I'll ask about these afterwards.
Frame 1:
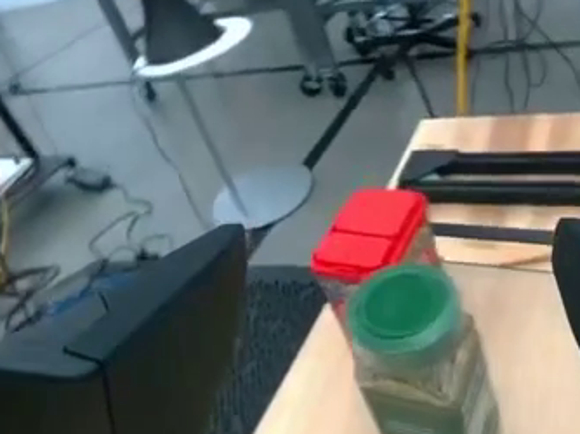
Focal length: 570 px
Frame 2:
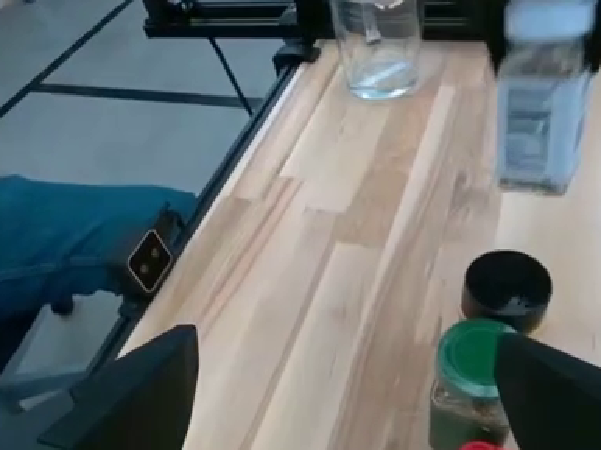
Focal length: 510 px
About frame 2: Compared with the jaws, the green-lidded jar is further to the right in the image.
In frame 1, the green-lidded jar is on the right.
